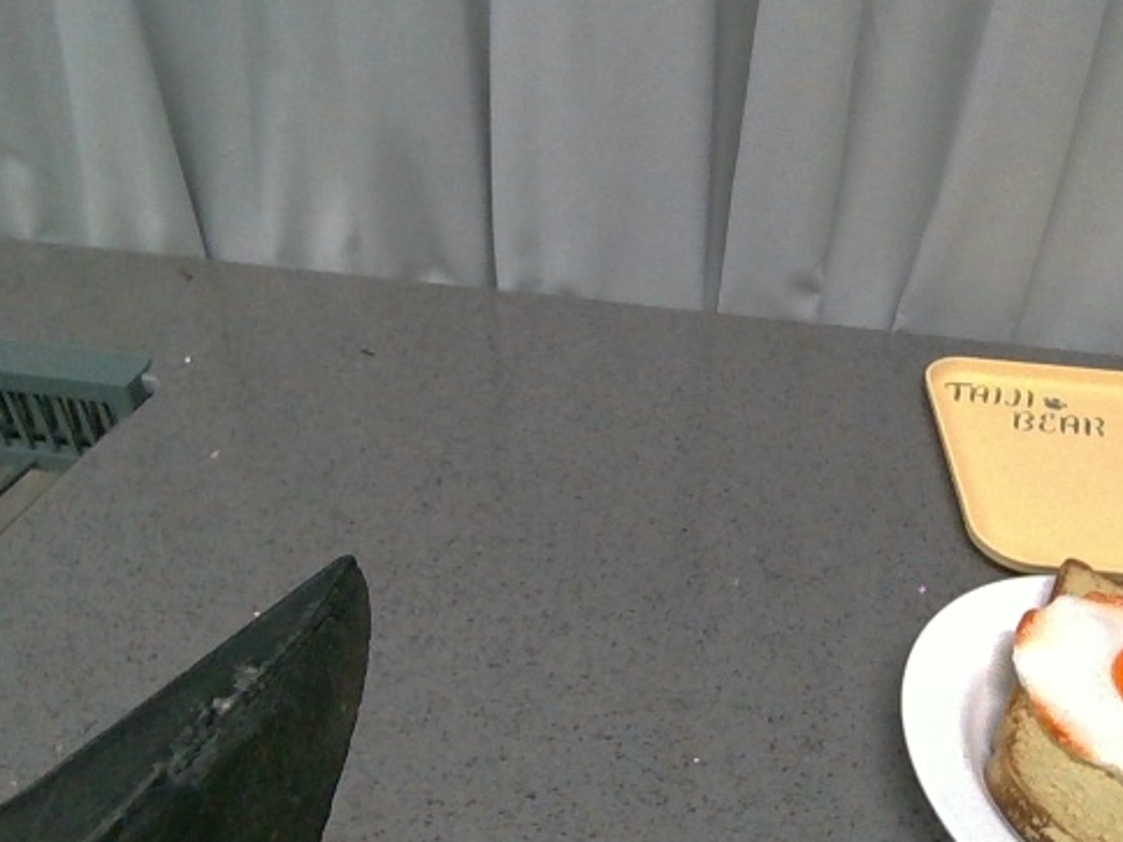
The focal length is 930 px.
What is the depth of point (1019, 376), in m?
0.686
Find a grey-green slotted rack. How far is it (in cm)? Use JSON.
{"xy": [29, 407], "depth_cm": 64.9}
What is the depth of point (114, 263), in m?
0.780
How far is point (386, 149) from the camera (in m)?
0.711
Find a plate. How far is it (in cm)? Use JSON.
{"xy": [957, 743], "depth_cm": 39.1}
